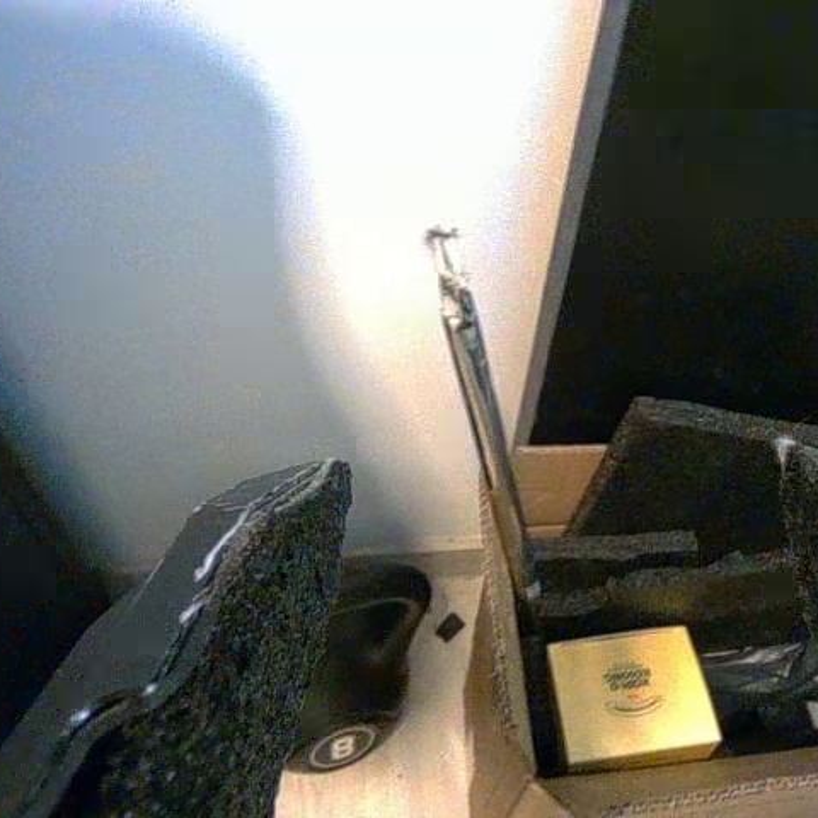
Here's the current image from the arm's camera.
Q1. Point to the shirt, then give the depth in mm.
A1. I can't find the shirt in this picture.

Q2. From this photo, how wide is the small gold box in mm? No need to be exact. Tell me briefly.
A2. 95 mm

